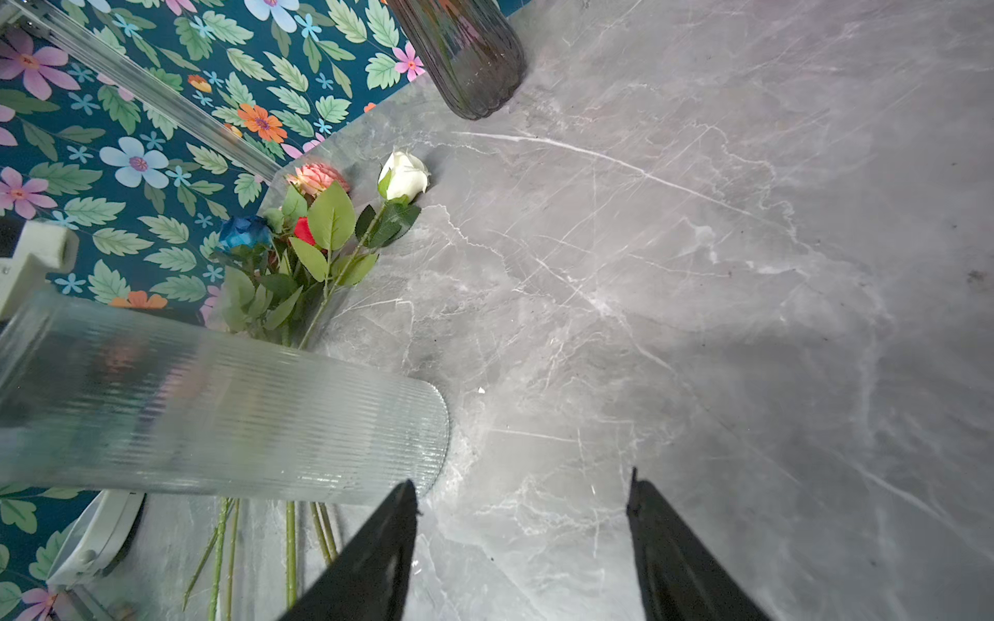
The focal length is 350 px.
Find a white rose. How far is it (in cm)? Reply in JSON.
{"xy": [409, 179], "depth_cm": 37.9}
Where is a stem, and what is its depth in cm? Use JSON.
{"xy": [229, 574], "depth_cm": 31.6}
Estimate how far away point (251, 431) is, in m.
0.167
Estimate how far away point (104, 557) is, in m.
0.428
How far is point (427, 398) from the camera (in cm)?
25.6
